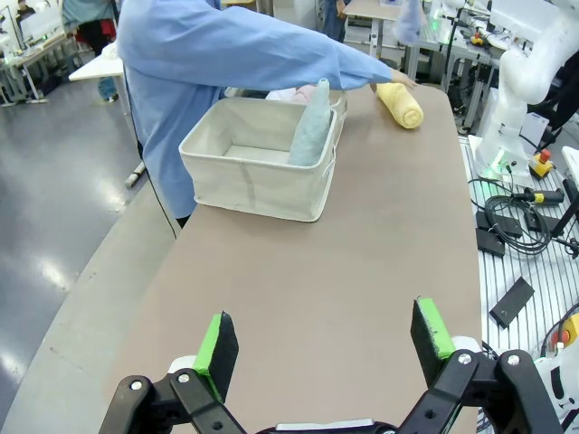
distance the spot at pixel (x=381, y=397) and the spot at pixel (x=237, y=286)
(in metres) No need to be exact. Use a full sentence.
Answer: The spot at pixel (x=381, y=397) and the spot at pixel (x=237, y=286) are 0.30 m apart.
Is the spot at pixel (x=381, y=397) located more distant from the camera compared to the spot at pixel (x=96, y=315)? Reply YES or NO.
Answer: NO
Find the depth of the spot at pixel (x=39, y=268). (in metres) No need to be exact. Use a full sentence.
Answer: Measured from the camera, the spot at pixel (x=39, y=268) is 1.65 m away.
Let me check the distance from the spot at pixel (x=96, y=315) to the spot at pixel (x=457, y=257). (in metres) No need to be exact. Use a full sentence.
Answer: The spot at pixel (x=457, y=257) lies at a distance from the spot at pixel (x=96, y=315) of about 1.62 m.
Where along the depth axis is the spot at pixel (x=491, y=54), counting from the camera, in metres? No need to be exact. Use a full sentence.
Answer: The distance from the camera to the spot at pixel (x=491, y=54) is 1.68 m.
